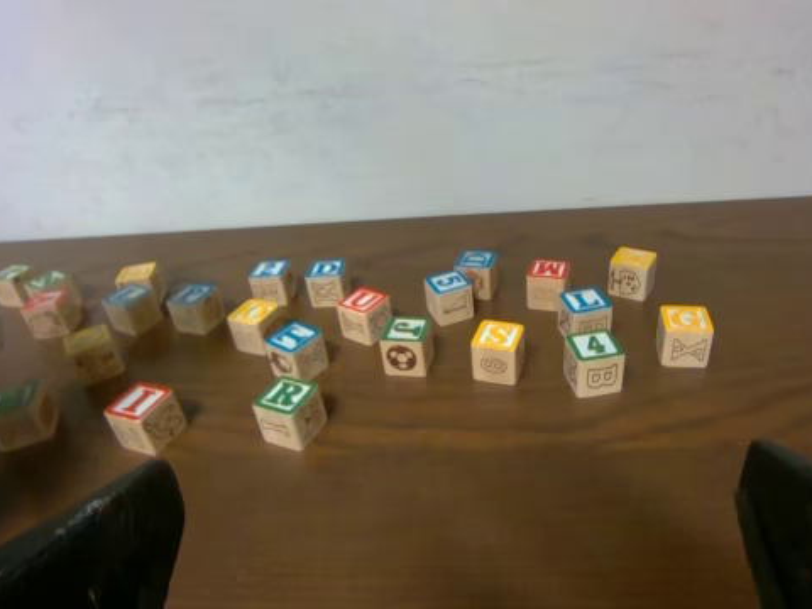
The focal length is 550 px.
<question>If the image were rotated by 180 degrees, would the block at x=146, y=420 lie to the left or right of the cube at x=684, y=329?</question>
<answer>Right.</answer>
<question>Hit the cube at x=684, y=329 from its right side, as seen in the image: would it move toward the picture's middle?</question>
<answer>Yes.</answer>
<question>Say the block at x=146, y=420 is blown rightward. Does it drift toward the edge or the middle of the image?</question>
<answer>The middle.</answer>
